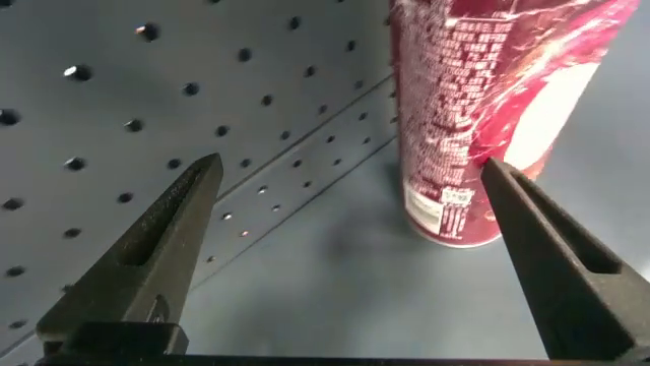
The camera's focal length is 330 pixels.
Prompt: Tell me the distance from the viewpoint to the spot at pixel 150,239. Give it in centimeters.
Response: roughly 8.8 centimeters

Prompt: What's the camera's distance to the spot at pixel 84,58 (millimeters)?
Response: roughly 98 millimeters

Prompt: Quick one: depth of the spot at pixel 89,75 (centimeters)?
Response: roughly 10.2 centimeters

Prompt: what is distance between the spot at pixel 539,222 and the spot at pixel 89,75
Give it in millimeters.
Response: roughly 139 millimeters

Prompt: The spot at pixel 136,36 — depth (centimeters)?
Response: roughly 10.2 centimeters

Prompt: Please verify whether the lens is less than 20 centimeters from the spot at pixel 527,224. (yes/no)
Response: yes

